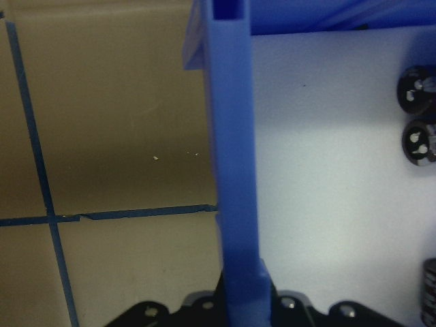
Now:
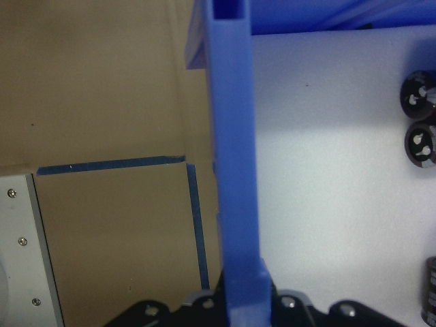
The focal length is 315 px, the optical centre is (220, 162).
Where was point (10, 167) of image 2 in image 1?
out of view
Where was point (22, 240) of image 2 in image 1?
out of view
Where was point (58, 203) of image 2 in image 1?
out of view
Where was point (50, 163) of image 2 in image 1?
out of view
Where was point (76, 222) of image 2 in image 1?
out of view
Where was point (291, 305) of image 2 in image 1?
on the gripper
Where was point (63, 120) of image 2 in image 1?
out of view
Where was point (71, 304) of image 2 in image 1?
out of view
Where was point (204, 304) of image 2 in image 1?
on the gripper
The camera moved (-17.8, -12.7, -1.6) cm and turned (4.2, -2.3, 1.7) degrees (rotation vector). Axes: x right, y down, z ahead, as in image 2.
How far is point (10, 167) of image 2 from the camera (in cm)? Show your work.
Match in image 1: out of view, so can't triangulate
Estimated depth: about 37.4 cm
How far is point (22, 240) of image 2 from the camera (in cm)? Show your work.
Match in image 1: out of view, so can't triangulate
Estimated depth: about 38.7 cm
